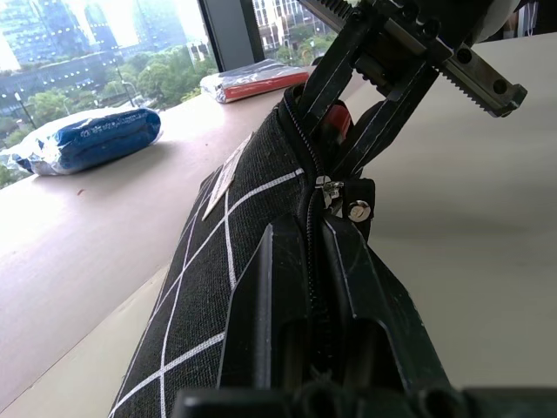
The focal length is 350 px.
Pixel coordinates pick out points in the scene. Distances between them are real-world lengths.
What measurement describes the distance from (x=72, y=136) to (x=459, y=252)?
1.368 feet

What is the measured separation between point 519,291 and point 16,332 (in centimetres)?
25.7

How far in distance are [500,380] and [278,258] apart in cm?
9.8

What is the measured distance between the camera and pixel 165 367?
11.1cm

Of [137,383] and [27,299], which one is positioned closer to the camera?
[137,383]

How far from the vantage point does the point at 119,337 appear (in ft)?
0.571

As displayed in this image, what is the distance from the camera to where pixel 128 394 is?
0.396ft

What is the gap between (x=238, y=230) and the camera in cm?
12.3

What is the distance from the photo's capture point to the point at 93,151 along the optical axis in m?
0.419

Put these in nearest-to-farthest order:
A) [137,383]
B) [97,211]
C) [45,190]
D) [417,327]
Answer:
[417,327] < [137,383] < [97,211] < [45,190]

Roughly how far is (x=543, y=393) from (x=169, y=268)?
18.6 centimetres

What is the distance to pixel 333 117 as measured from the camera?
14.1 centimetres

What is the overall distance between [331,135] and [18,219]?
352mm

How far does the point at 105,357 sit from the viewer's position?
164 millimetres

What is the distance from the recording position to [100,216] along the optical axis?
12.06 inches

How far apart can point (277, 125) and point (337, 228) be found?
6.6 cm

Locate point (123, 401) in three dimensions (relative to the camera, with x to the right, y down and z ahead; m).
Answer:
(-0.055, 0.068, 0.122)

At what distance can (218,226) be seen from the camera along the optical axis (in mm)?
136

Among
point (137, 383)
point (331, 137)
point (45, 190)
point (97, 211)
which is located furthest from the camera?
point (45, 190)

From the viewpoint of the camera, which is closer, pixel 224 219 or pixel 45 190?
pixel 224 219

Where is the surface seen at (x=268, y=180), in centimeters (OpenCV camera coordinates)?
(-0.3, -1.1, 12.5)

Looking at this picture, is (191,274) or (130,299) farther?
(130,299)

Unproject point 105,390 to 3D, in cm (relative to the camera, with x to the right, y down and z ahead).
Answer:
(-7.4, 7.8, 14.7)
